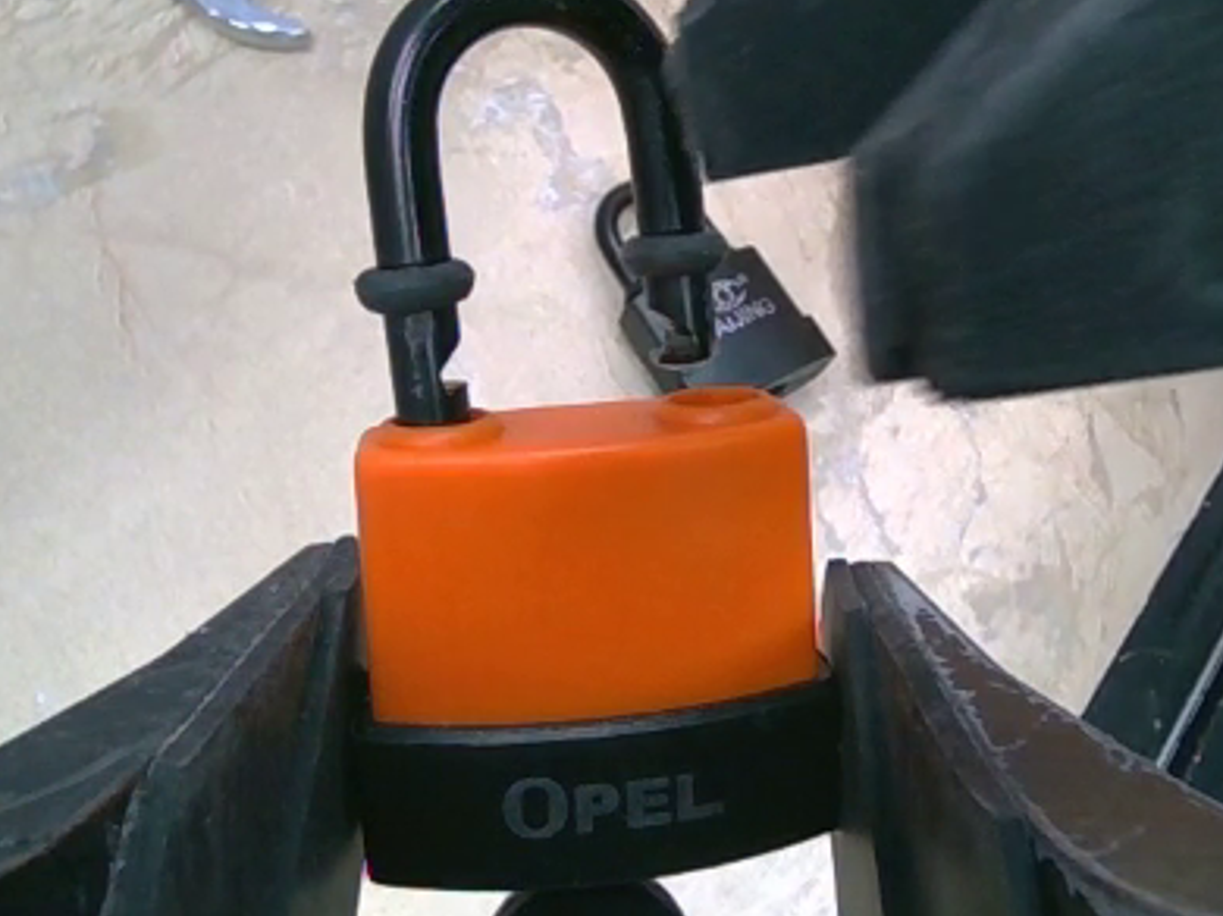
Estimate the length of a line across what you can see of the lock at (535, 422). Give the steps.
Real size: about 3.8 cm
Opposite edges: (387, 421), (801, 426)
Size in pixels = sqrt((801 - 387)^2 + (426 - 421)^2) = 414 px
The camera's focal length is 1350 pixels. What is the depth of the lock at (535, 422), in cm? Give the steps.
Distance = focal length * real size / size in pixels = 1350 * 3.8 / 414 = 12.4 cm
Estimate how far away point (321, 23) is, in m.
0.456
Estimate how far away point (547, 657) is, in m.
0.118
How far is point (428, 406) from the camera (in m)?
0.123
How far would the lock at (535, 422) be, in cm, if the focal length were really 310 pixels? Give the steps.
Distance = focal length * real size / size in pixels = 310 * 3.8 / 414 = 2.8 cm
